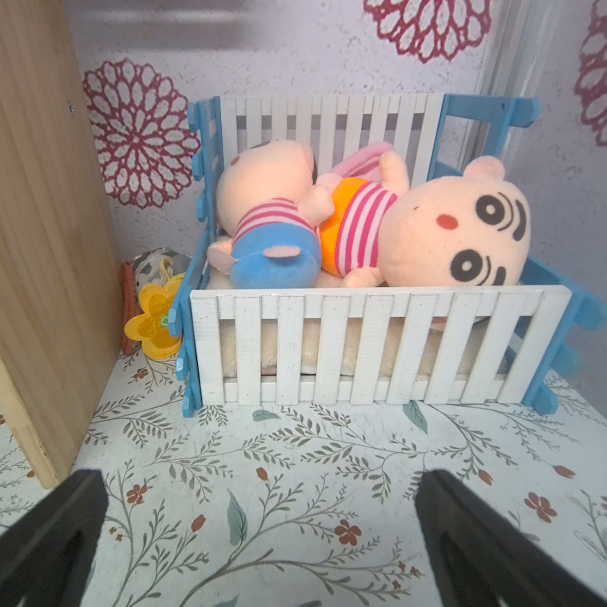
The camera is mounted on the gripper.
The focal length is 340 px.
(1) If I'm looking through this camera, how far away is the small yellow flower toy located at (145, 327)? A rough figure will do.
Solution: About 33 cm.
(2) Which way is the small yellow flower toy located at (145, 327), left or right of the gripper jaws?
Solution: Left.
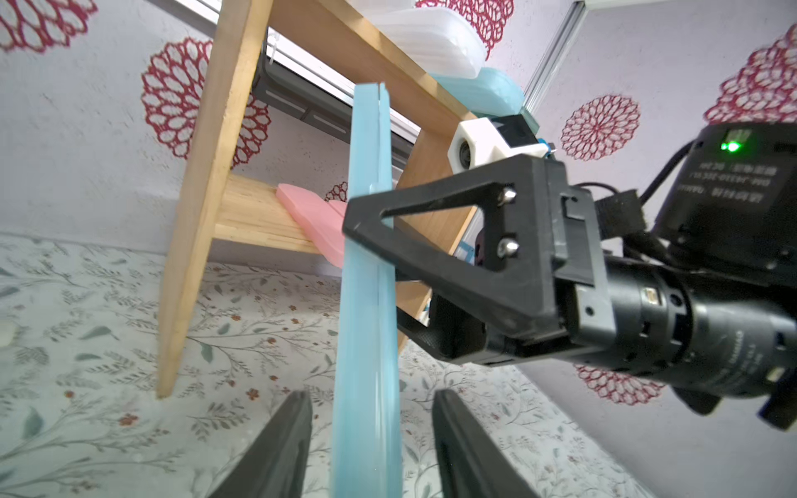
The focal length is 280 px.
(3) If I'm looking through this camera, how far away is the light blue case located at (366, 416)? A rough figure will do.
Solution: About 10 cm.
